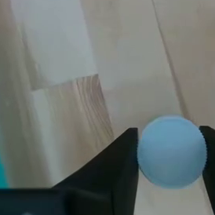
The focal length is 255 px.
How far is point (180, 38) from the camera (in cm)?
15.7
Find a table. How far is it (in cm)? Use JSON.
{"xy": [125, 44], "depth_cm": 15.9}
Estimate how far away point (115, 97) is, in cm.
15.8
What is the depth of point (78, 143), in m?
0.158
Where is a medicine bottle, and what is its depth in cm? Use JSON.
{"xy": [171, 151], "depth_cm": 9.3}
